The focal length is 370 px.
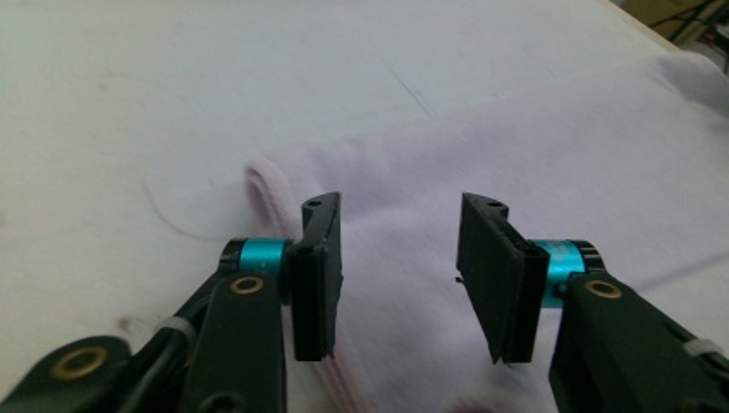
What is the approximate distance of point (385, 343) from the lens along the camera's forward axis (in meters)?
0.11

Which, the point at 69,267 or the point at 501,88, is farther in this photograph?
the point at 501,88

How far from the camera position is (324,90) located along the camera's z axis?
201 millimetres

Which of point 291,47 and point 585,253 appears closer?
point 585,253

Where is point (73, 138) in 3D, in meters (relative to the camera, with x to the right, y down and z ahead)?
(-0.115, -0.027, 0.146)

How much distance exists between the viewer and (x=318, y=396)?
99 mm

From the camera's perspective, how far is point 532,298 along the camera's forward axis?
74 millimetres

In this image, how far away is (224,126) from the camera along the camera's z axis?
0.555ft

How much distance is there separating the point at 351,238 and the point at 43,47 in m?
0.17

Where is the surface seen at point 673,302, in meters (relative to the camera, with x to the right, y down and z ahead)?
(0.145, 0.045, 0.174)

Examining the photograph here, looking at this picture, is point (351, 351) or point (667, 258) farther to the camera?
point (667, 258)

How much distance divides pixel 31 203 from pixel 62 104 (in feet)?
0.17

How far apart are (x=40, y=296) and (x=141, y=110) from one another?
0.09 metres

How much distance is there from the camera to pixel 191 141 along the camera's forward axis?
15.9 centimetres

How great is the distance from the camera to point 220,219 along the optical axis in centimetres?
14.1

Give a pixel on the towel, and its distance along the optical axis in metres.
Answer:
(551, 155), 0.213 metres

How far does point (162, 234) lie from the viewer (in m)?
0.13

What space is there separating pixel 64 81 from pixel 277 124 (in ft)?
0.30
